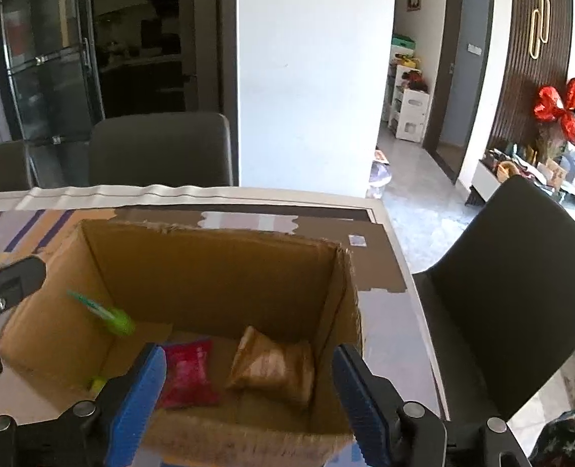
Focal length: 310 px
Depth to the open brown cardboard box at x=214, y=269, please. In cm, please. A rough figure will do. Reply in plain English.
Relative to the camera, the open brown cardboard box at x=214, y=269 sits at a depth of 26 cm.
Depth to the red snack packet at x=189, y=373, please. In cm, please. A rough figure will do. Reply in plain English.
Relative to the camera, the red snack packet at x=189, y=373 sits at a depth of 26 cm.
Depth to point x=17, y=409, please. In cm, please. A rough figure will do. Reply in plain English.
Relative to the camera, point x=17, y=409 sits at a depth of 20 cm.
